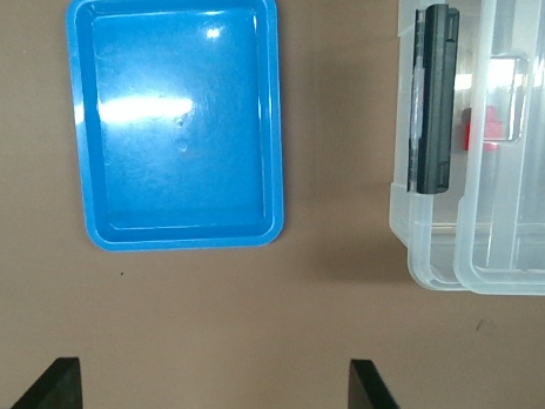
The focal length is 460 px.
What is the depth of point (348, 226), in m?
0.635
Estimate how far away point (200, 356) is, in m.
0.670
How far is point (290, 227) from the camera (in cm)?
63.6
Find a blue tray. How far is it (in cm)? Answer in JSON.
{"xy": [175, 62], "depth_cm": 59.8}
